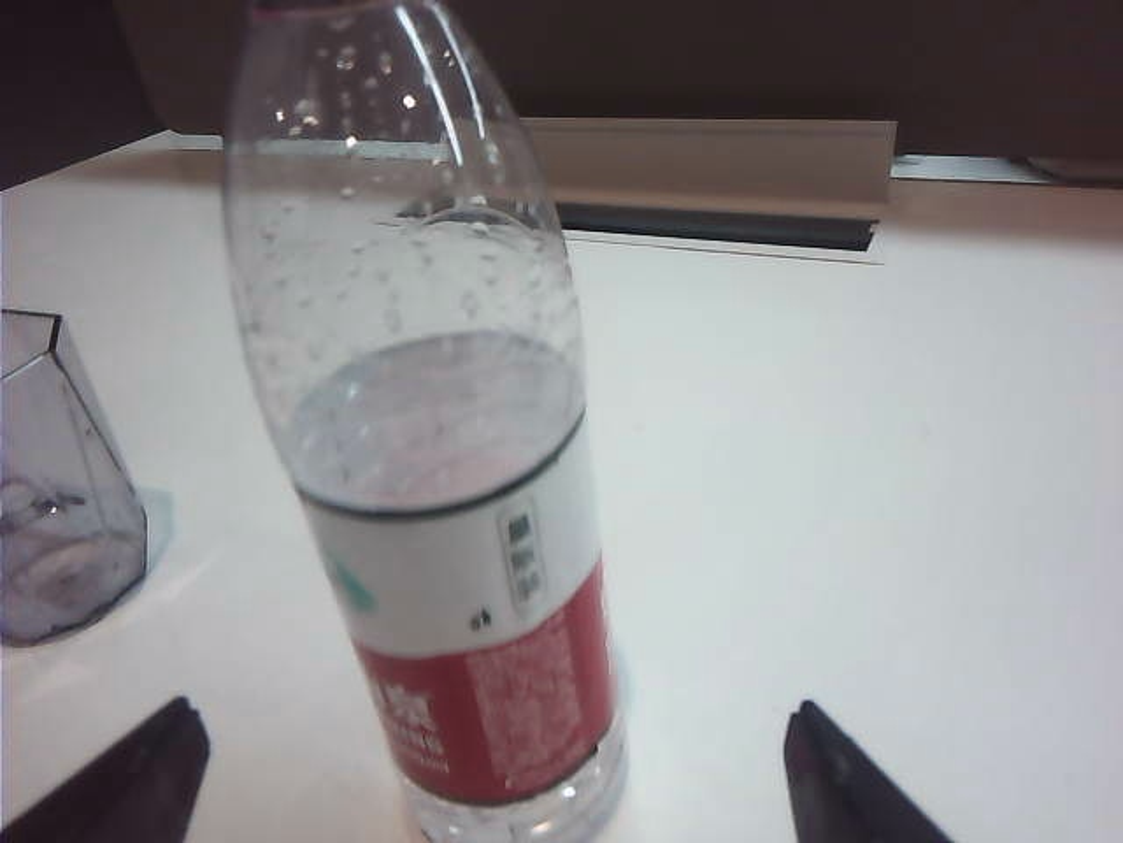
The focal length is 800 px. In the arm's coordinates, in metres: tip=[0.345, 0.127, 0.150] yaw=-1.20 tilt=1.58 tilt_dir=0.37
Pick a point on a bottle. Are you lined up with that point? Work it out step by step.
Bottle: pixel (407, 302)
Where the gripper would land, going straight down: below the picture
Offset right in the picture: about -0.016 m
Offset up in the picture: about 0.059 m
Picture right, in the arm's axes = (cos(yaw), sin(yaw)) = (cos(-1.20), sin(-1.20)) = (0.362, -0.932)
Picture up, in the arm's axes = (-sin(yaw), cos(yaw)) = (0.932, 0.362)
Move = offset right * picture right + offset up * picture up = -0.016 * (0.362, -0.932) + 0.059 * (0.932, 0.362) = (0.049, 0.036) m
Target = tip + move = (0.345, 0.127) + (0.049, 0.036) = (0.394, 0.163) m
Length of the move = sqrt(0.049^2 + 0.036^2) = 0.061 m
Lined up (within 0.02 m)? 0.061 >= 0.02, so no
